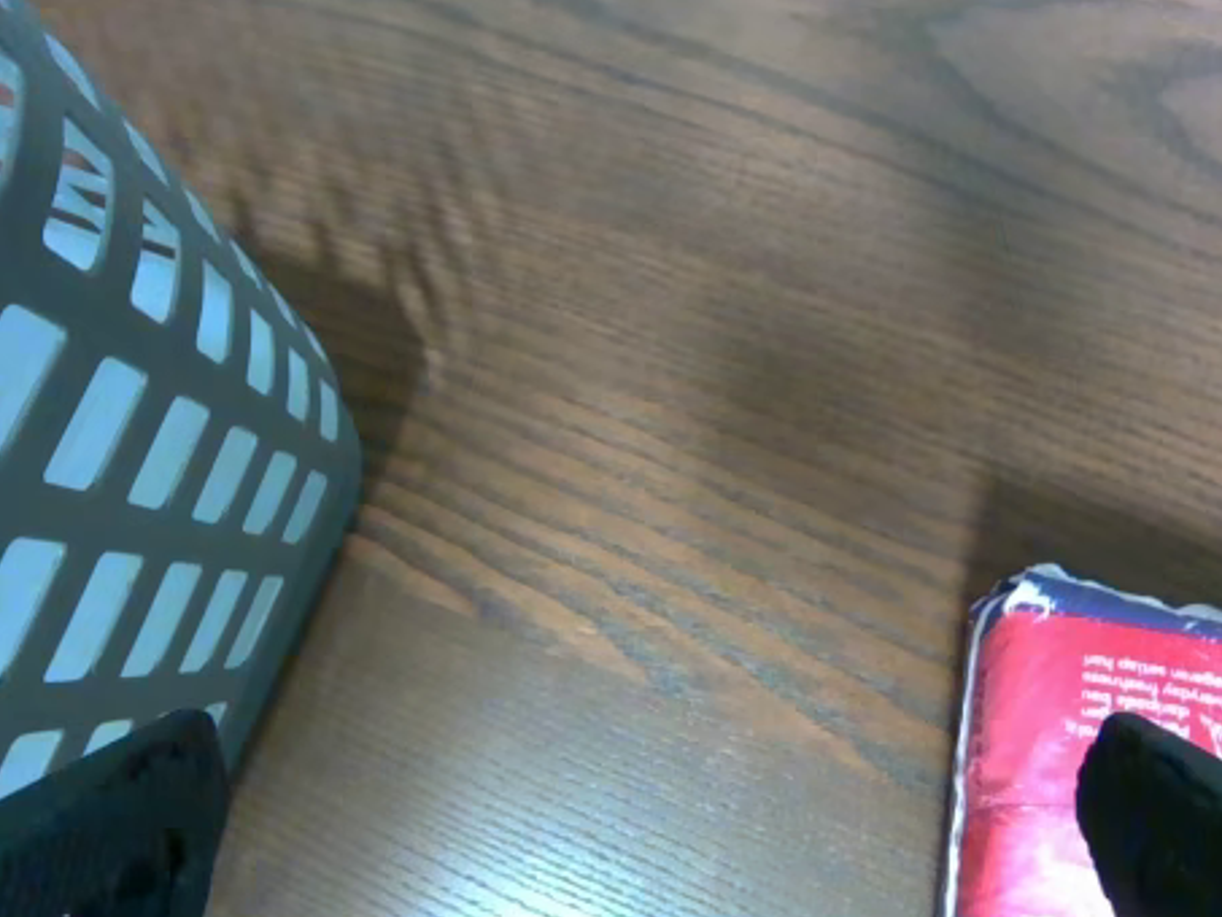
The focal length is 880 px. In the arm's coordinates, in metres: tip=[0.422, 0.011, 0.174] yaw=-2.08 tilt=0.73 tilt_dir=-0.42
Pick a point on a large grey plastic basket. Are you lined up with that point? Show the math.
Large grey plastic basket: at (71, 438)
Where the gripper would land if it went straight down: (693, 719)
Gap right in the picture ≈ -0.102 m
Gap up in the picture ≈ 0.048 m
Picture right, in the arm's axes = (cos(yaw), sin(yaw)) = (cos(-2.08), sin(-2.08)) = (-0.487, -0.873)
Picture up, in the arm's axes = (-sin(yaw), cos(yaw)) = (0.873, -0.487)
Move = gap right * picture right + gap up * picture up = -0.102 * (-0.487, -0.873) + 0.048 * (0.873, -0.487) = (0.092, 0.066) m
Target = tip + move = (0.422, 0.011) + (0.092, 0.066) = (0.514, 0.077) m
Distance to move = sqrt(0.092^2 + 0.066^2) = 0.113 m
Lined up (within 0.02 m)? 0.113 >= 0.02, so no
